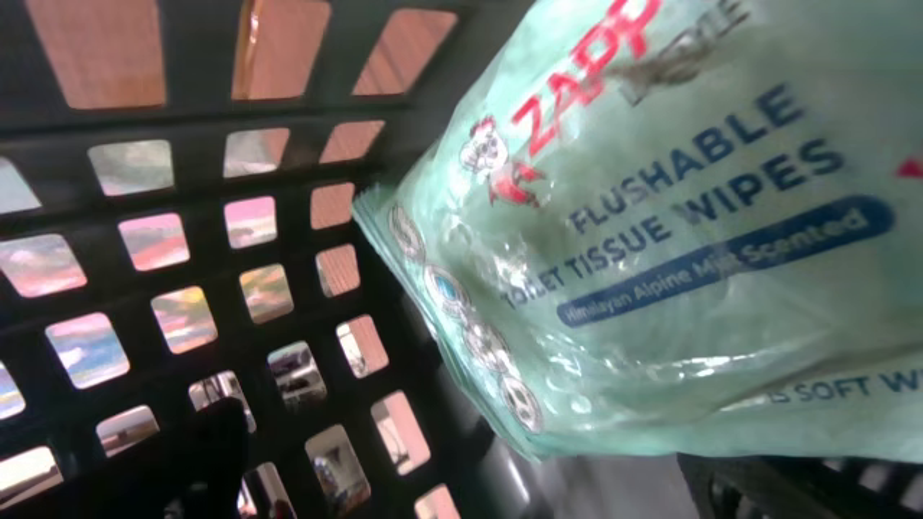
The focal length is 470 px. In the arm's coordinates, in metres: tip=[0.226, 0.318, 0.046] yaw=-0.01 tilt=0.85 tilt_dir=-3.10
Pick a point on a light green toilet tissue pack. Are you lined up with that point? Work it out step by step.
Light green toilet tissue pack: pixel (645, 235)
Spot straight below the gripper: (502, 397)
Offset right in the picture ≈ 0.025 m
Offset up in the picture ≈ 0.048 m
Picture right, in the arm's axes = (cos(yaw), sin(yaw)) = (cos(-0.01), sin(-0.01)) = (1.000, -0.010)
Picture up, in the arm's axes = (-sin(yaw), cos(yaw)) = (0.010, 1.000)
Move = offset right × picture right + offset up × picture up = 0.025 × (1.000, -0.010) + 0.048 × (0.010, 1.000) = (0.025, 0.048) m
Goal = tip + move = (0.226, 0.318) + (0.025, 0.048) = (0.251, 0.366) m
Length of the move = √(0.025² + 0.048²) = 0.054 m
Lined up (within 0.02 m)? 0.054 ≥ 0.02, so no
